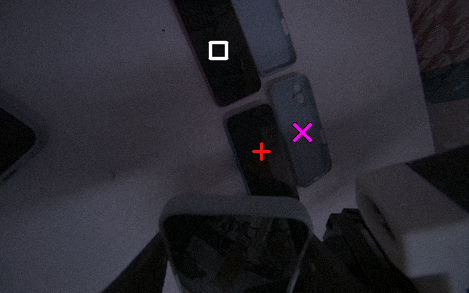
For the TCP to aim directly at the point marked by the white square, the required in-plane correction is 19 mm to the left and 92 mm up.
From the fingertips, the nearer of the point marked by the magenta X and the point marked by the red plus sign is the point marked by the red plus sign.
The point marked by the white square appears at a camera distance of 199 mm.
